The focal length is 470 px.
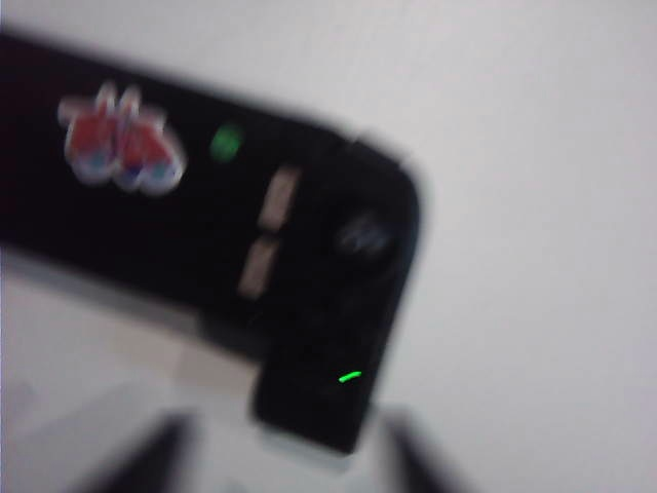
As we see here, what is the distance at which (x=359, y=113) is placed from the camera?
0.619 ft

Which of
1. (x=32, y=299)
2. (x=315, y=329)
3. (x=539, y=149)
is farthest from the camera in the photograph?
(x=32, y=299)

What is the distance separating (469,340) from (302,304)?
0.237 feet

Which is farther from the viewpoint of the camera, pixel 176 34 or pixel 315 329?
pixel 176 34

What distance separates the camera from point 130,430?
0.679ft

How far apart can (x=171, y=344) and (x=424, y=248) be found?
11.5cm

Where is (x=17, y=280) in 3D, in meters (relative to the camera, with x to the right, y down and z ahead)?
(-0.142, 0.016, 0.211)

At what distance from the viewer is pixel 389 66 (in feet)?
0.613

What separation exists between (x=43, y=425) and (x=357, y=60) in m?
0.212

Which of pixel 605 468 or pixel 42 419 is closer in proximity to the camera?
pixel 605 468

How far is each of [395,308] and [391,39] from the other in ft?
0.355

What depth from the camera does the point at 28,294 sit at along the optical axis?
21.0 centimetres

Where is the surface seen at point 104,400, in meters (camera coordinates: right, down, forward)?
(-0.102, 0.069, 0.208)

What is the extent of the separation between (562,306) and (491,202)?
0.048m

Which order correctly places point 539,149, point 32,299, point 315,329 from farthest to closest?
point 32,299 > point 539,149 > point 315,329

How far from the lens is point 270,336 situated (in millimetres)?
164

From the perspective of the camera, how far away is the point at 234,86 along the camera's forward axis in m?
0.195

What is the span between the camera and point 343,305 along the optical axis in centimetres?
15.4

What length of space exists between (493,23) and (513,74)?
0.022m

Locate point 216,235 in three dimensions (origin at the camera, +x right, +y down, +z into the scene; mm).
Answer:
(-42, -3, 167)

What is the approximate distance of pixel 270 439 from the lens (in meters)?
0.199

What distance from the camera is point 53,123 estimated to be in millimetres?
175

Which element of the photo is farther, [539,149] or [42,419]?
[42,419]
